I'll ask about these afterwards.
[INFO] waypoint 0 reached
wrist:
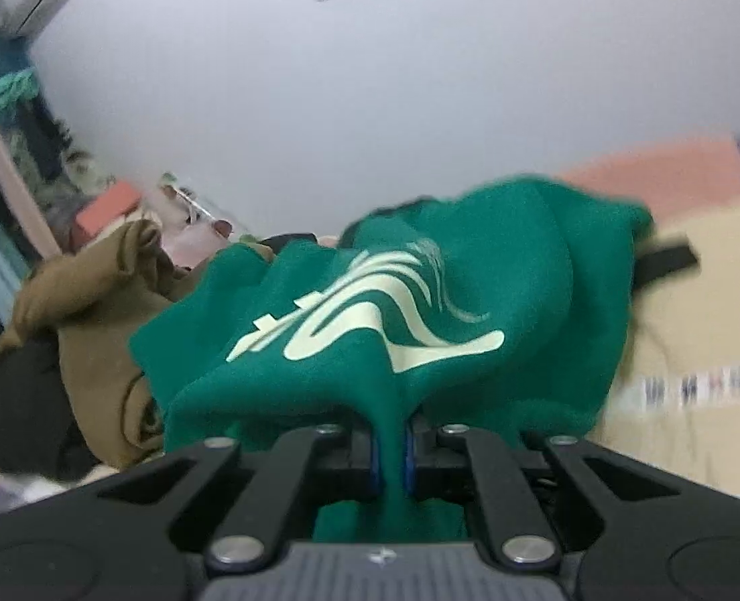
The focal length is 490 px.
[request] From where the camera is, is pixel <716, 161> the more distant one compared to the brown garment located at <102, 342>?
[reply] No.
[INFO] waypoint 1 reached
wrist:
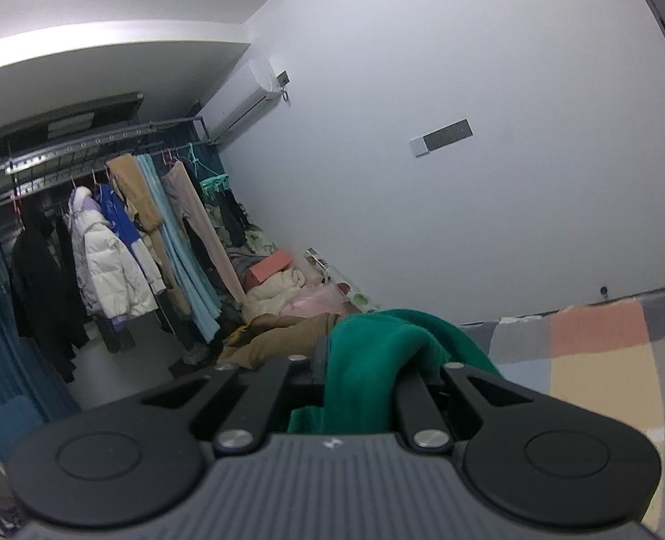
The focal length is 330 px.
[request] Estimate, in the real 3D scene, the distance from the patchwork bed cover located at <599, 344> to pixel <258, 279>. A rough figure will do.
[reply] 1.8 metres.
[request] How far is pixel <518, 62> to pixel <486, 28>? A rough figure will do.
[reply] 0.2 metres.
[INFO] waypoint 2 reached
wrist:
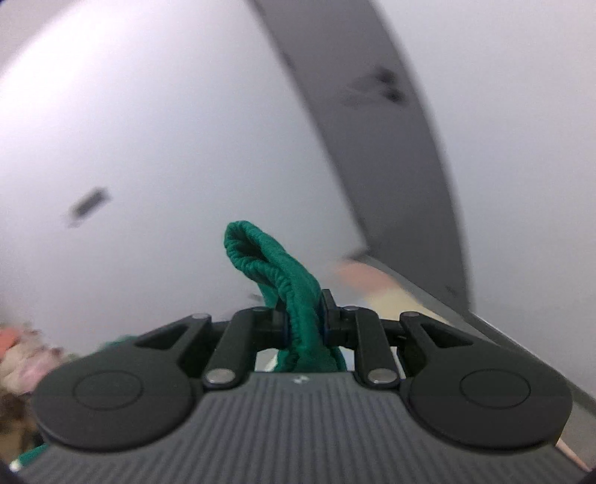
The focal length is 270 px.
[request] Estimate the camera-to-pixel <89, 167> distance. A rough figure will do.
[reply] 1.1 metres.
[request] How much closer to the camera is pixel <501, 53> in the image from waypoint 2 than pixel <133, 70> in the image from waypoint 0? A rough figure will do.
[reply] 1.3 metres.
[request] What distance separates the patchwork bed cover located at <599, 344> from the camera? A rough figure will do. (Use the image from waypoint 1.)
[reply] 0.5 metres.
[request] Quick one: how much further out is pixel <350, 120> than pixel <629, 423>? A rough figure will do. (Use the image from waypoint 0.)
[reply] 1.2 metres.
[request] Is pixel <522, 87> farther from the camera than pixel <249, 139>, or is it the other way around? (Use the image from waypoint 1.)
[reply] Pixel <249, 139>.
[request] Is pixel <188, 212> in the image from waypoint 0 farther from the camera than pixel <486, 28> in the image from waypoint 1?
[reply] Yes.
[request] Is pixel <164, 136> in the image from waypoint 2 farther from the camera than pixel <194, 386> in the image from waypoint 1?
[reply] Yes.
